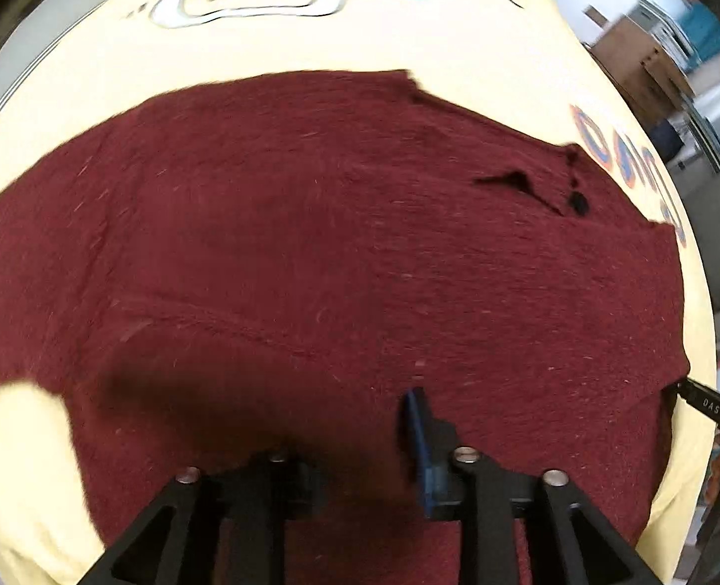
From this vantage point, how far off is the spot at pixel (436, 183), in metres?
Around 0.174 meters.
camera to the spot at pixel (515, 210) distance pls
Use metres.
Around 0.185 meters.
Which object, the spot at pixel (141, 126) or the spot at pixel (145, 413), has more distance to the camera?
The spot at pixel (141, 126).
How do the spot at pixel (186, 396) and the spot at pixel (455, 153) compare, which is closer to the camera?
The spot at pixel (186, 396).
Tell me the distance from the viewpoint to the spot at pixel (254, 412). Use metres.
Around 0.123 meters.
